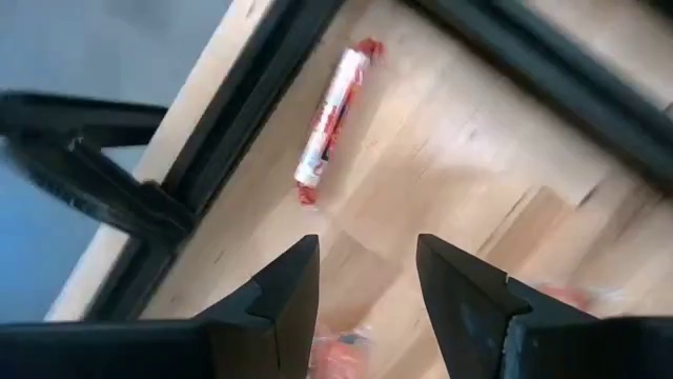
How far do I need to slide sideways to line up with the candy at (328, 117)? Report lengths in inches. left 0.7
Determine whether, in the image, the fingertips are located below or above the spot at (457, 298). above
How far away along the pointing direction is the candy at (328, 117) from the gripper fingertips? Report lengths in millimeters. 68
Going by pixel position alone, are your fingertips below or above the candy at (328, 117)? below
